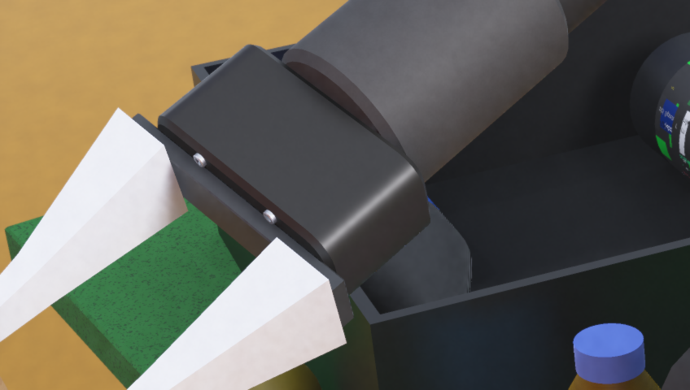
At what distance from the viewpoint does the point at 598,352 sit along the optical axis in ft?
2.771

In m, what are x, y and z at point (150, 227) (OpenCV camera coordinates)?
(-0.064, 0.011, 0.655)

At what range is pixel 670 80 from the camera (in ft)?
4.152

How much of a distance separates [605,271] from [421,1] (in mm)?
339

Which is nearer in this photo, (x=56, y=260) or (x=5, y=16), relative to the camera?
(x=56, y=260)

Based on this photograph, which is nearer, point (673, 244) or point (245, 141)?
point (245, 141)

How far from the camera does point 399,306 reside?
1.091m

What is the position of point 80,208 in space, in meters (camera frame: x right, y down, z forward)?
(-0.084, 0.004, 0.633)

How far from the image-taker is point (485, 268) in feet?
4.008

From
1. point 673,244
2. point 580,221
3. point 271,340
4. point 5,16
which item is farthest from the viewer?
point 5,16

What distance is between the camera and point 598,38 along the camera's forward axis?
134.5cm

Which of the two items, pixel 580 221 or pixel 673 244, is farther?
pixel 580 221

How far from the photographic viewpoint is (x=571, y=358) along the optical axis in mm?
960

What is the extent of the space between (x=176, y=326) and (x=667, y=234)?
30.9 centimetres

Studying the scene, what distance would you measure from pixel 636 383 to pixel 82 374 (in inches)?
85.37

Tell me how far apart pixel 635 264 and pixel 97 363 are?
209.7cm

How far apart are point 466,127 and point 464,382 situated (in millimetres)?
323

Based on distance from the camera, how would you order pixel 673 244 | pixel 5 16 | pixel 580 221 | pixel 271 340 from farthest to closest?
pixel 5 16, pixel 580 221, pixel 673 244, pixel 271 340

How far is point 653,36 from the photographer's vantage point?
4.450 ft

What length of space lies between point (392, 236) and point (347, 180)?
24 mm

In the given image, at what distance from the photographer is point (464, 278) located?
3.630ft

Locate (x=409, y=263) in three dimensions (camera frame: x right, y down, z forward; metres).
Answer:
(0.036, 0.038, 1.096)

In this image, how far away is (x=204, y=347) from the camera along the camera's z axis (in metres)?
0.597
